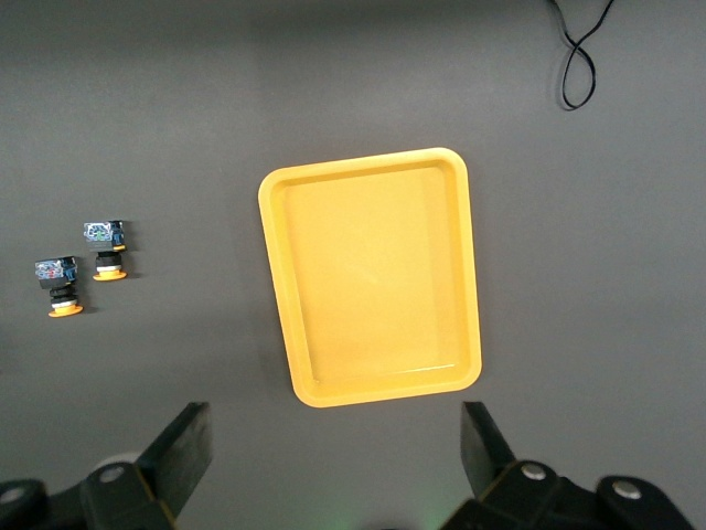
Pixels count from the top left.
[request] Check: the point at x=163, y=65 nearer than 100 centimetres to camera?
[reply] yes
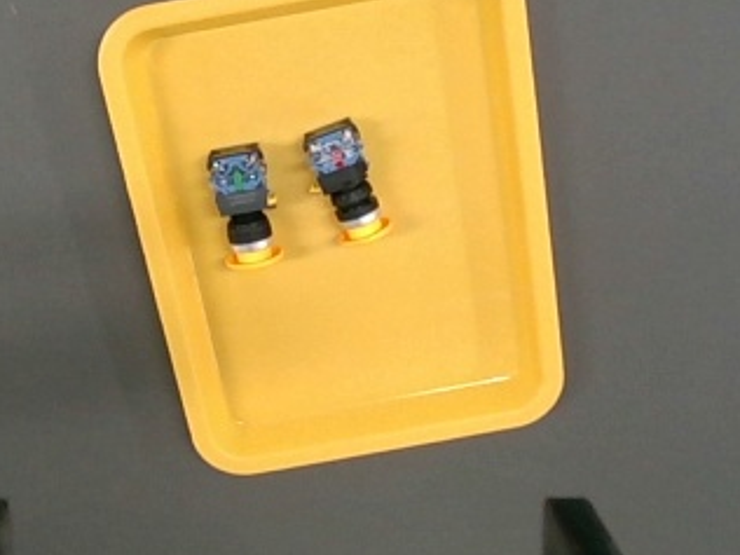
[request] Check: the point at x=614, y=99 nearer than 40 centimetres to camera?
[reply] no
